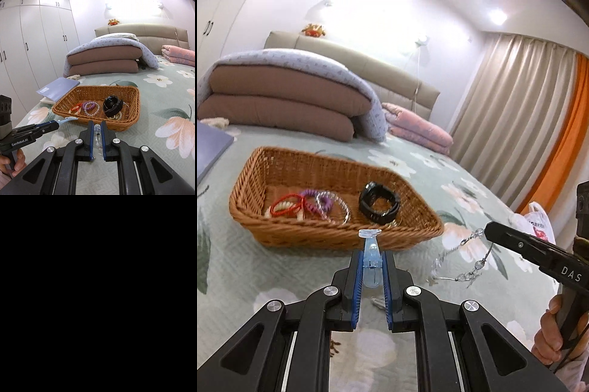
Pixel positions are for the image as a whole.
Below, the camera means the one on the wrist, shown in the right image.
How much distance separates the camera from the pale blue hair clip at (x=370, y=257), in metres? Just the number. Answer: 0.116
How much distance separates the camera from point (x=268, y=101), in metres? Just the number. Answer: 0.456
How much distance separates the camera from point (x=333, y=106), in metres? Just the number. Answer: 0.603
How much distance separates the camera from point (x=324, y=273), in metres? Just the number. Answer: 0.194
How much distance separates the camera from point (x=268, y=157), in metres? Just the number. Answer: 0.253
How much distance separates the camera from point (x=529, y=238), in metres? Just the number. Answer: 0.133
